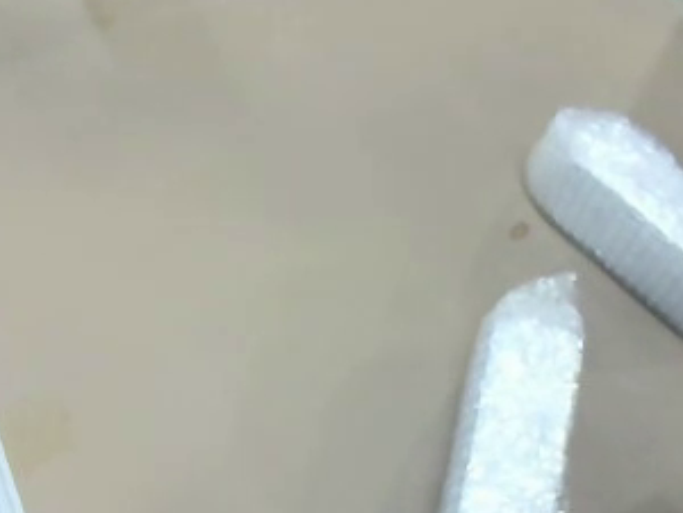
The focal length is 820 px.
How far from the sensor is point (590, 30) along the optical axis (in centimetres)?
62.9

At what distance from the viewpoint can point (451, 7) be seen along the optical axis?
636mm

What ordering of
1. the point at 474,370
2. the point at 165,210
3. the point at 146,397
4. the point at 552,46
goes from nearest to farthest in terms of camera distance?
the point at 474,370 < the point at 146,397 < the point at 165,210 < the point at 552,46

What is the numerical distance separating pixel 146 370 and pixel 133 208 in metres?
0.117

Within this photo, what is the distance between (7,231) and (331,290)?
22.9cm

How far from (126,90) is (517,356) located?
1.171 feet

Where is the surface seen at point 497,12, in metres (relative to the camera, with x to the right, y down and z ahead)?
(0.120, -0.197, 0.635)

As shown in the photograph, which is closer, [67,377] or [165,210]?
[67,377]

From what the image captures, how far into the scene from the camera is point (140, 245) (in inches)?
20.95

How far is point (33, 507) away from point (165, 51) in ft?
1.136

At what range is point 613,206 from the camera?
0.475 m

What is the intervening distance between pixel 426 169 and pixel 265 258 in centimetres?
12.6

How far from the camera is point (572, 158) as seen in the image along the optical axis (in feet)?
1.577

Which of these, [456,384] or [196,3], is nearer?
[456,384]

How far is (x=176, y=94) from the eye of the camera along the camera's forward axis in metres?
0.592

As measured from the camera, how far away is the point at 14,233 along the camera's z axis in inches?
21.22

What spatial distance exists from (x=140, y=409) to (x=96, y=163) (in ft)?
0.610

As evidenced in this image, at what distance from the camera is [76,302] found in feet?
1.685

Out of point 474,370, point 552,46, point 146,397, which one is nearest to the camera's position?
point 474,370

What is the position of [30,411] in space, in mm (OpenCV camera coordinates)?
(-193, 90, 479)

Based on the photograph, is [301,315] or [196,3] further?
[196,3]

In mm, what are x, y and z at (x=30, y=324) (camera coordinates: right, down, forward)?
(-200, 39, 506)

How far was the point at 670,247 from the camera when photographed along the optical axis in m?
0.455
